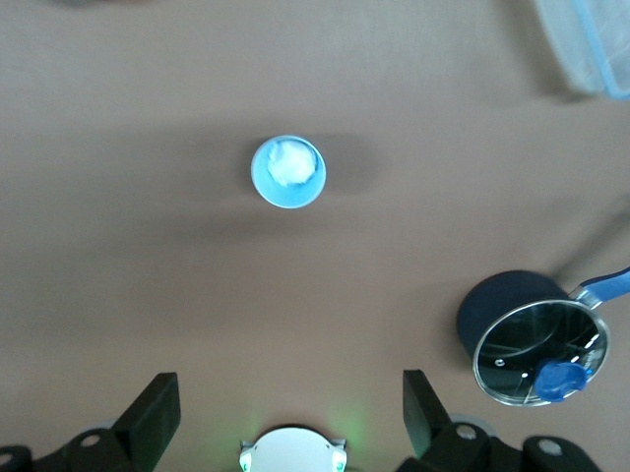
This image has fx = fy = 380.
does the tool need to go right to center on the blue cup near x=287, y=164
no
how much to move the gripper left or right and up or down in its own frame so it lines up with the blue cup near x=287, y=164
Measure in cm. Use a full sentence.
It's 2.3 centimeters left and 11.3 centimeters up in the gripper's frame.
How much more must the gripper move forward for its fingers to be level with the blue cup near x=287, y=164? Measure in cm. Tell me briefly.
Roughly 32.2 centimeters ahead of the tips.
